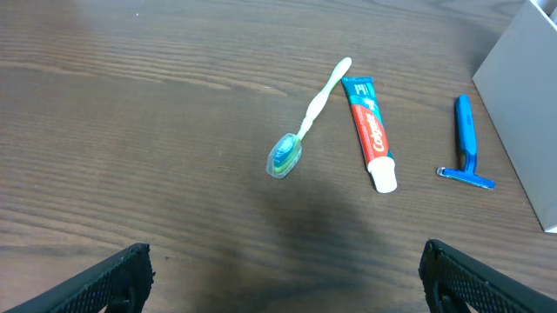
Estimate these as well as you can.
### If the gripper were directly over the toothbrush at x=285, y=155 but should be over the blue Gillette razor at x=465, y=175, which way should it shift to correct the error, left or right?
right

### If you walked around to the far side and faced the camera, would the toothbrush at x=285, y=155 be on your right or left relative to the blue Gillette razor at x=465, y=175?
right

